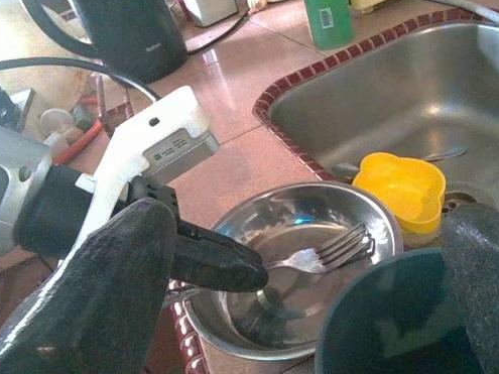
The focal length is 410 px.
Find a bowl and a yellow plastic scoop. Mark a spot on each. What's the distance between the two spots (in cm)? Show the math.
Bowl: at (273, 323), depth ≈ 26.6 cm
Yellow plastic scoop: at (408, 183), depth ≈ 50.9 cm
Gap in the image plane ≈ 19.5 cm
Depth gap = 50.9 - 26.6 = 24.3 cm
Straight-line distance = sqrt(gap in the image plane^2 + depth gap^2) = sqrt(19.5^2 + 24.3^2) = 31.2 cm
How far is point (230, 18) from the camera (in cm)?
89.6
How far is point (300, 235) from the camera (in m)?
0.32
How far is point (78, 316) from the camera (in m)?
0.06
